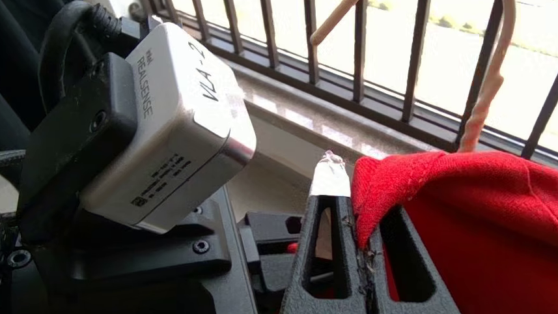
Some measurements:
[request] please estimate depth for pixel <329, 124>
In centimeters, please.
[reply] 100 centimeters.
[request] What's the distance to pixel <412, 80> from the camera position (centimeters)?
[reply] 85 centimeters.
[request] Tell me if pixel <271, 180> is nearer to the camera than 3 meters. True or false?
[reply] True.
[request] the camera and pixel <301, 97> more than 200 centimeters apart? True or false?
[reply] False.
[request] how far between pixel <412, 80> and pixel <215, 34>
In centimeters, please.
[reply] 65 centimeters.
